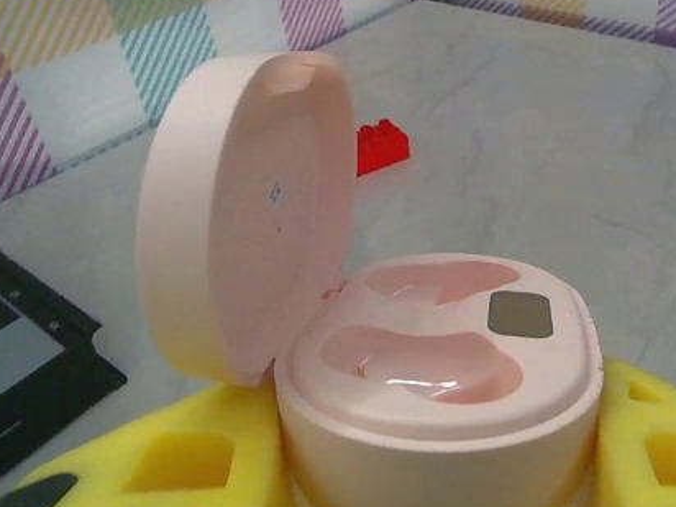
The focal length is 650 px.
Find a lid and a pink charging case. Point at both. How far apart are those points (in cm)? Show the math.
Lid: at (246, 192), depth ≈ 7.2 cm
Pink charging case: at (437, 384), depth ≈ 6.9 cm
Gap across the image ≈ 3.0 cm
Depth gap = 7.2 - 6.9 = 0.3 cm
Total distance = sqrt(gap across the image^2 + depth gap^2) = sqrt(3.0^2 + 0.3^2) = 3.0 cm
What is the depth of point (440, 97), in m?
0.578
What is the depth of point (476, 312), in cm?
8.3
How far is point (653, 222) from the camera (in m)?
0.414
